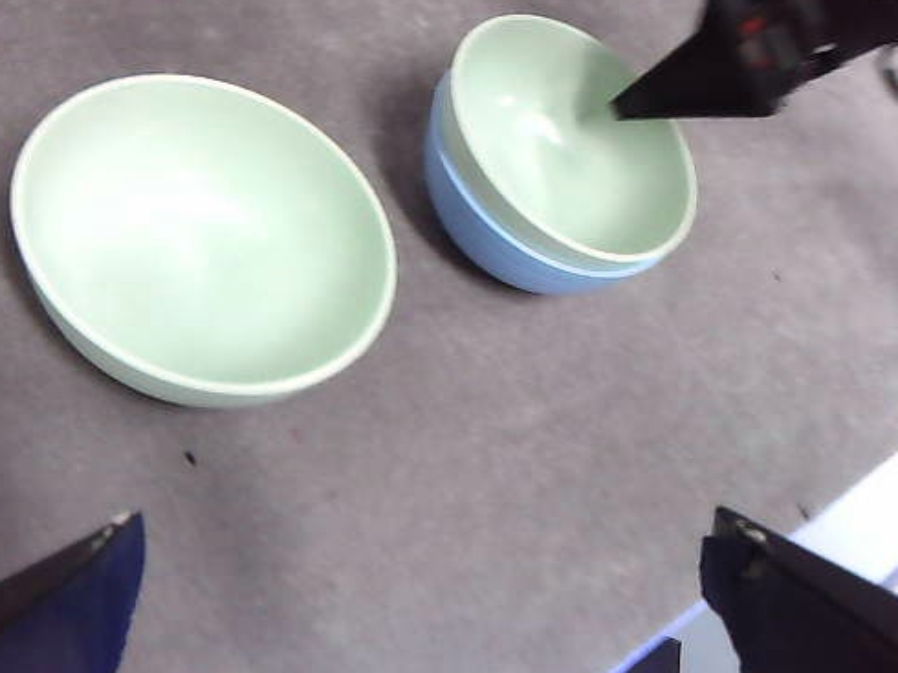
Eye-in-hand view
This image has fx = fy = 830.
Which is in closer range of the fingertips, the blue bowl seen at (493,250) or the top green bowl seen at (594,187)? The blue bowl is nearer.
